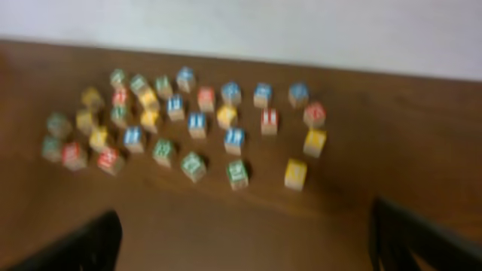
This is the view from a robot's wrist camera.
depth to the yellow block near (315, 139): 425 mm
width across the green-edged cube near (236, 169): 31 mm
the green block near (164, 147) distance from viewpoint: 446 mm
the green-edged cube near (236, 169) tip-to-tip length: 46 mm
